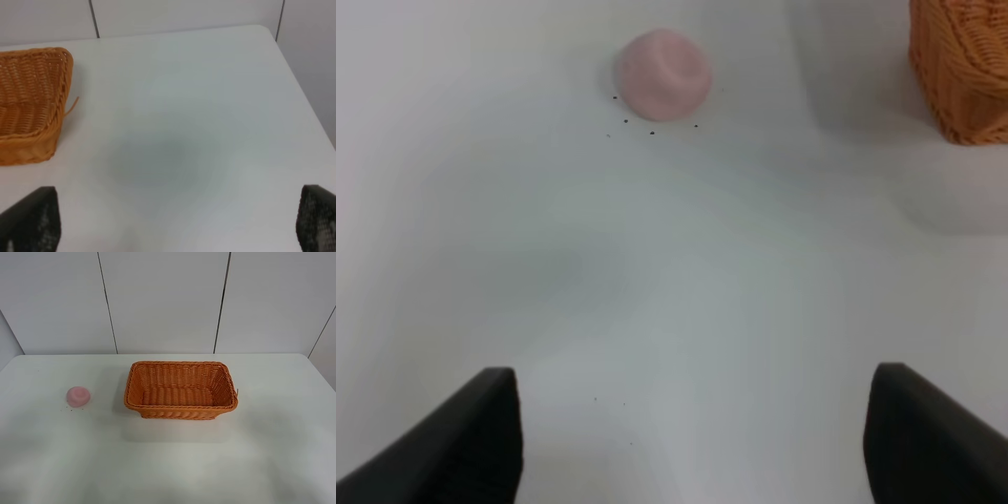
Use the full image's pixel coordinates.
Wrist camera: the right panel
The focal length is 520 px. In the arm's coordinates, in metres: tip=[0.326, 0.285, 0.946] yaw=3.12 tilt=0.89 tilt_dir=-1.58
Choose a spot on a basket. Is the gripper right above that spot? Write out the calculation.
Basket: at (964, 63)
Going straight down, the gripper lands at: (674, 481)
Gap right in the image ≈ 0.190 m
Gap up in the image ≈ 0.243 m
Image right, in the arm's axes = (cos(yaw), sin(yaw)) = (cos(3.12), sin(3.12)) = (-1.000, 0.022)
Image up, in the arm's axes = (-sin(yaw), cos(yaw)) = (-0.022, -1.000)
Move = gap right × image right + gap up × image up = 0.190 × (-1.000, 0.022) + 0.243 × (-0.022, -1.000) = (-0.195, -0.239) m
Target = tip + move = (0.326, 0.285) + (-0.195, -0.239) = (0.131, 0.046) m
Distance to move = √((-0.195)² + (-0.239)²) = 0.308 m
Lined up (within 0.02 m)? 0.308 ≥ 0.02, so no
